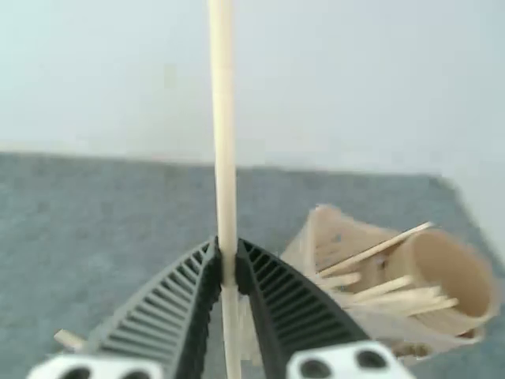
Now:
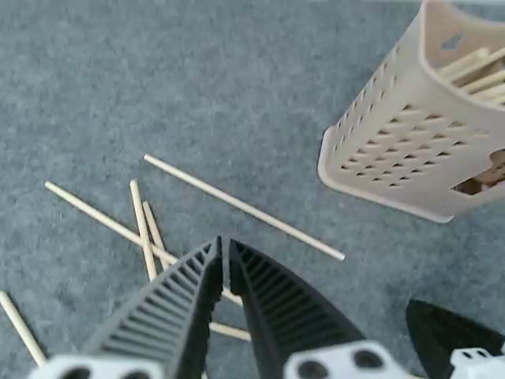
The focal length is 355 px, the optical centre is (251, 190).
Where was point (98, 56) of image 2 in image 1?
[30, 224]
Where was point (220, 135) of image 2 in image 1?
hidden
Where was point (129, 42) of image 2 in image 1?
[64, 209]
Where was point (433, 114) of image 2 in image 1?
hidden
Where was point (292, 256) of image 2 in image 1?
out of view
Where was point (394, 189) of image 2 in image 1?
hidden
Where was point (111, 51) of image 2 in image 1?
[45, 219]
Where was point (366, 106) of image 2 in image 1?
hidden
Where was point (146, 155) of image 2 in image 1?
[62, 330]
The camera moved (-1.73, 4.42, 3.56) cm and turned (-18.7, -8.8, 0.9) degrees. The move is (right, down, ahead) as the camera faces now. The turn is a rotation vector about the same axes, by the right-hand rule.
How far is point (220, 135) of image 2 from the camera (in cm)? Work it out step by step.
Same point in image 1: hidden, so can't triangulate
Depth by eye: about 34.1 cm
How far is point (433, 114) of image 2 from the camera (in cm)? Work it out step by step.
Same point in image 1: hidden, so can't triangulate
Depth by eye: about 22.4 cm
